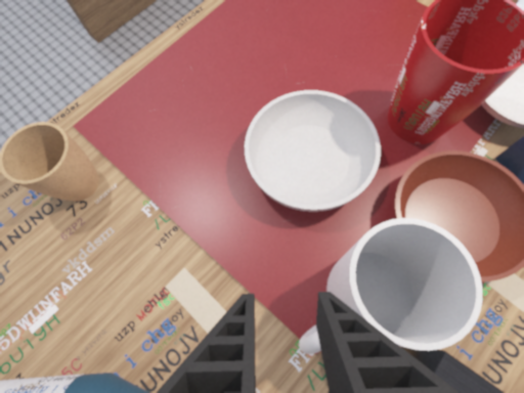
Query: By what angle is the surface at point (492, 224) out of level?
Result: 0 deg
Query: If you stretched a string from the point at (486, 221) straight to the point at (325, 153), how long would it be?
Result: 14 cm
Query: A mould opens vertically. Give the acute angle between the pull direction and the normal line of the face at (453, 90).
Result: 87 deg
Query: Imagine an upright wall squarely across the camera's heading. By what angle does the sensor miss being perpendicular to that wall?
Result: 21 deg
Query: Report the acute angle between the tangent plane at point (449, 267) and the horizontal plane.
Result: 90 deg
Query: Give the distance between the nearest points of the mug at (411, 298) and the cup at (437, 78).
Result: 10 cm
